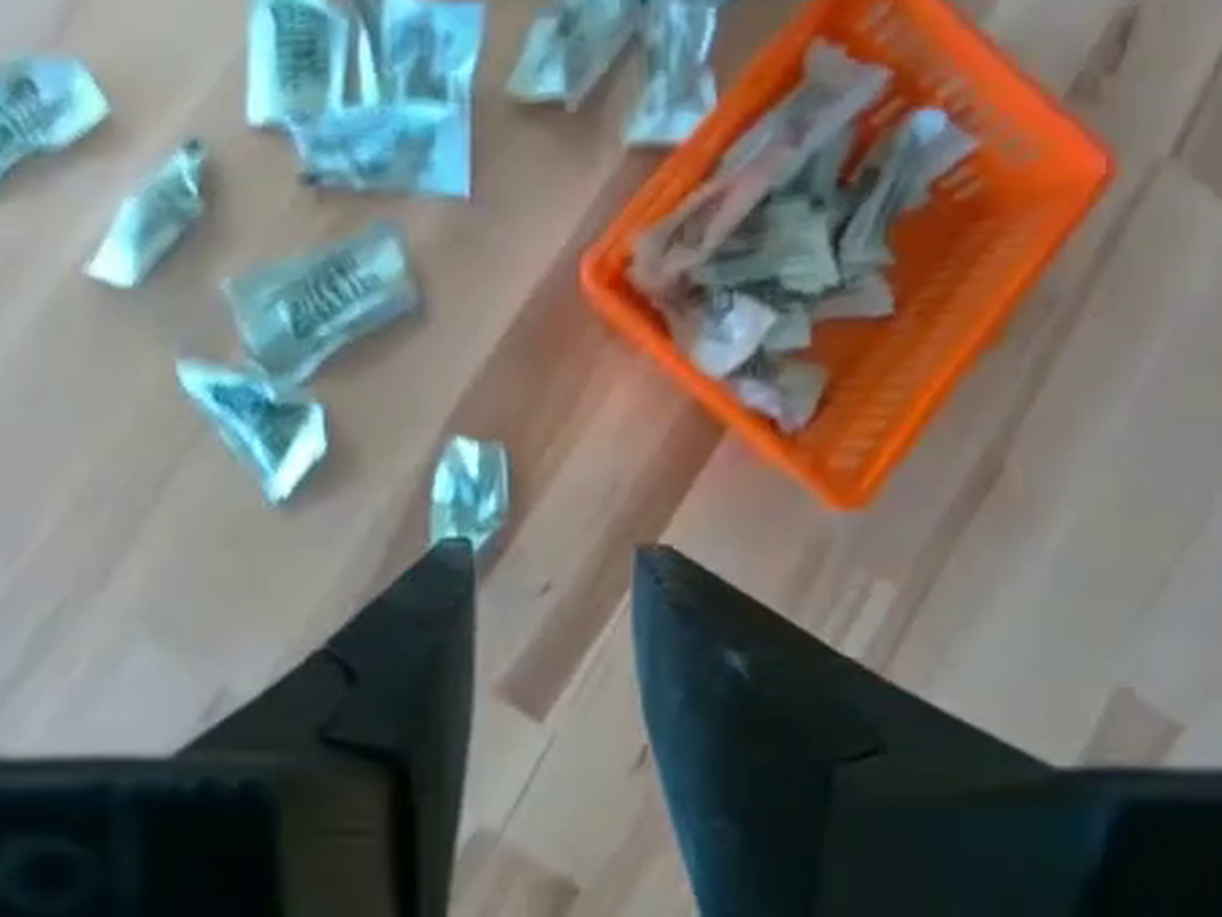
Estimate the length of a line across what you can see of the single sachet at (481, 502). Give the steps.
True size ≈ 2.7 cm
Endpoints: (432, 493), (509, 507)
Size in the image = √((509 − 432)² + (507 − 493)²) = 78 px
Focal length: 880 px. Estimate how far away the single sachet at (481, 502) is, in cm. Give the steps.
Distance from the camera = focal length × true size / size in the image = 880 × 2.7 / 78 = 30.5 cm
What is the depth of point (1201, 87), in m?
0.354
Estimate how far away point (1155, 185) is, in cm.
34.9
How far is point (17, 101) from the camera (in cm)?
29.5
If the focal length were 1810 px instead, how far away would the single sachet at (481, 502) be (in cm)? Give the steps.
Distance from the camera = focal length × true size / size in the image = 1810 × 2.7 / 78 = 62.7 cm
